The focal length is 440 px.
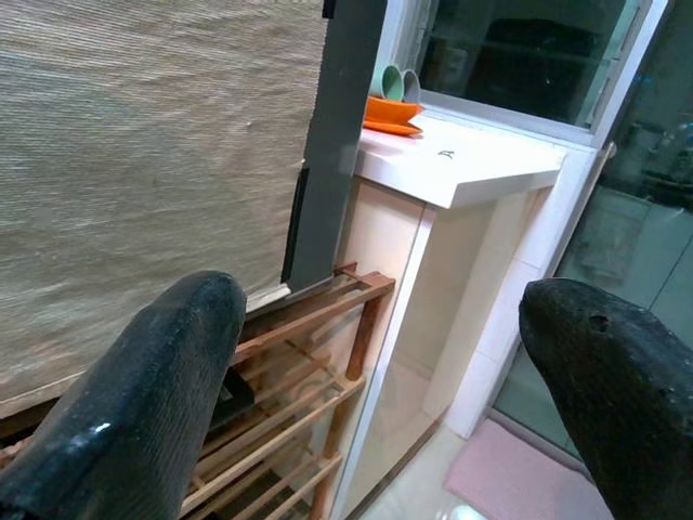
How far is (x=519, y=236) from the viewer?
100.7 cm

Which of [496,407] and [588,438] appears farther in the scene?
[496,407]

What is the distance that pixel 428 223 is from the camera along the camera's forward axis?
0.60m

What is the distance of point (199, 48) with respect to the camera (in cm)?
28.2

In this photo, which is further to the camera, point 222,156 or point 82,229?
point 222,156

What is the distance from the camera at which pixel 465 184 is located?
564 millimetres

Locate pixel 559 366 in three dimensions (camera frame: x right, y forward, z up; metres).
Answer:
(0.041, 0.085, -0.022)

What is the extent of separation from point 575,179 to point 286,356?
0.72 metres

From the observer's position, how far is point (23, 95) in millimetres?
221

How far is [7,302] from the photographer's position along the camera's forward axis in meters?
0.25

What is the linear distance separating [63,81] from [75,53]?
0.63 inches

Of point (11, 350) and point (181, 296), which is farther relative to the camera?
point (11, 350)

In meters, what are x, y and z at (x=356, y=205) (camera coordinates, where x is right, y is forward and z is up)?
(0.015, 0.644, 0.071)

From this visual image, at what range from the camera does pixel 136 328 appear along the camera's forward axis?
0.07 m

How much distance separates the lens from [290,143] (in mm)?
382

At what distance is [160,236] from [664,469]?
12.21 inches

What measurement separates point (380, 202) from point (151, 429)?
576 mm
